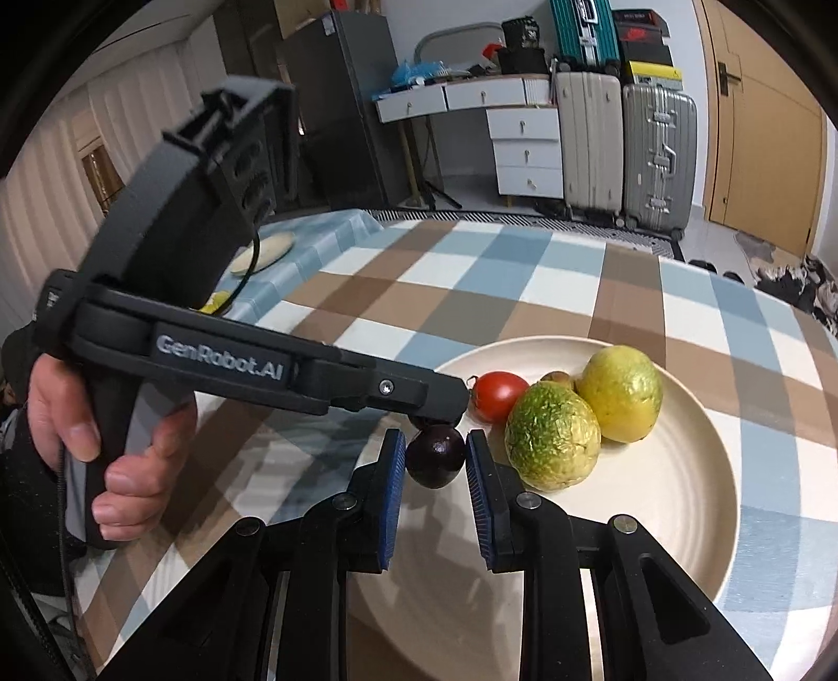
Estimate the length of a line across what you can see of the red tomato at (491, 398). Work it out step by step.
True size: about 2.9 cm
Opposite edges: (479, 417), (509, 373)
Size in pixels = sqrt((509 - 479)^2 + (417 - 373)^2) = 53 px
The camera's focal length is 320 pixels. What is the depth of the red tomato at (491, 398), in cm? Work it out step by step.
Distance = focal length * true size / size in pixels = 320 * 2.9 / 53 = 17.5 cm
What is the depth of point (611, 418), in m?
0.137
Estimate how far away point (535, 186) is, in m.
1.378
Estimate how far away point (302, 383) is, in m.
0.092
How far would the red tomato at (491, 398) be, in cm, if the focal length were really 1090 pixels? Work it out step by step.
Distance = focal length * true size / size in pixels = 1090 * 2.9 / 53 = 59.6 cm
